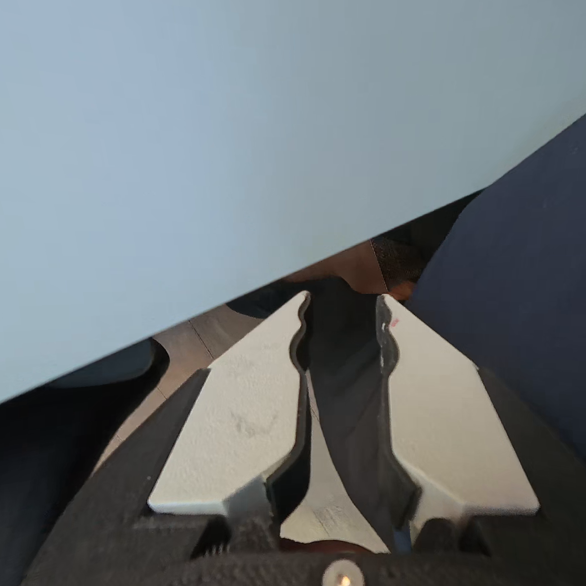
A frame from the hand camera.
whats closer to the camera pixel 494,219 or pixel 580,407 pixel 580,407
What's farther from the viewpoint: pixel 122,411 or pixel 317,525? pixel 317,525
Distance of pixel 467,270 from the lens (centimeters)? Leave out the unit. 15.5
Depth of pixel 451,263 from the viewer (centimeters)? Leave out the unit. 16.2
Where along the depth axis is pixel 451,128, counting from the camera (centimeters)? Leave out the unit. 14.9
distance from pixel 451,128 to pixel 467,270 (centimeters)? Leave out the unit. 5.9
